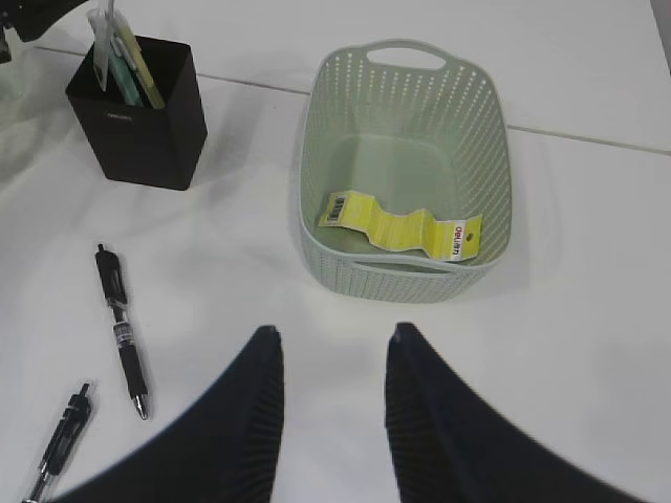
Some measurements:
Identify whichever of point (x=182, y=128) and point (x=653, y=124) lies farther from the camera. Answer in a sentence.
Point (x=653, y=124) is farther.
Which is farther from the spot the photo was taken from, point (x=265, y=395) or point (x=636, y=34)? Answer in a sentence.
Point (x=636, y=34), it's more distant.
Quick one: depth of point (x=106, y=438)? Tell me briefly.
Maybe 34.9 centimetres.
